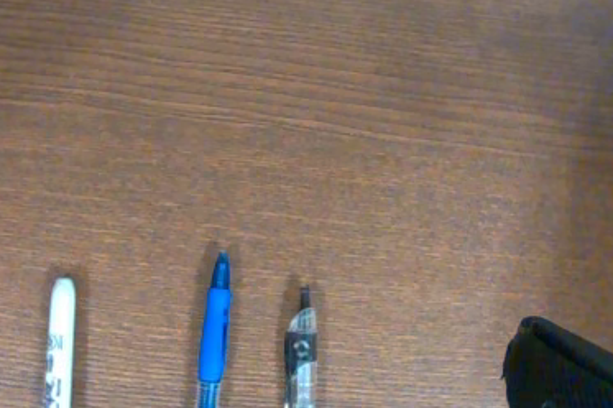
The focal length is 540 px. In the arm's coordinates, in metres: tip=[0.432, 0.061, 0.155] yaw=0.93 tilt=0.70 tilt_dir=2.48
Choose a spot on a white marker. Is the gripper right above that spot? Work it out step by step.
White marker: at (64, 296)
Where the gripper would land: (247, 315)
Error right in the image ≈ -0.084 m
Error up in the image ≈ 0.007 m
Image right, in the arm's axes = (cos(yaw), sin(yaw)) = (cos(0.93), sin(0.93)) = (0.598, 0.802)
Image up, in the arm's axes = (-sin(yaw), cos(yaw)) = (-0.802, 0.598)
Move = error right × image right + error up × image up = -0.084 × (0.598, 0.802) + 0.007 × (-0.802, 0.598) = (-0.056, -0.063) m
Target = tip + move = (0.432, 0.061) + (-0.056, -0.063) = (0.376, -0.002) m
Length of the move = √((-0.056)² + (-0.063)²) = 0.084 m
Lined up (within 0.02 m)? 0.084 ≥ 0.02, so no
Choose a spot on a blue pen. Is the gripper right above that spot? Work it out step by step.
Blue pen: at (217, 300)
Where the gripper would land: (247, 315)
Error right in the image ≈ -0.014 m
Error up in the image ≈ 0.007 m
Image right, in the arm's axes = (cos(yaw), sin(yaw)) = (cos(0.93), sin(0.93)) = (0.598, 0.802)
Image up, in the arm's axes = (-sin(yaw), cos(yaw)) = (-0.802, 0.598)
Move = error right × image right + error up × image up = -0.014 × (0.598, 0.802) + 0.007 × (-0.802, 0.598) = (-0.014, -0.007) m
Target = tip + move = (0.432, 0.061) + (-0.014, -0.007) = (0.418, 0.054) m
Length of the move = √((-0.014)² + (-0.007)²) = 0.016 m
Lined up (within 0.02 m)? 0.016 < 0.02, so yes
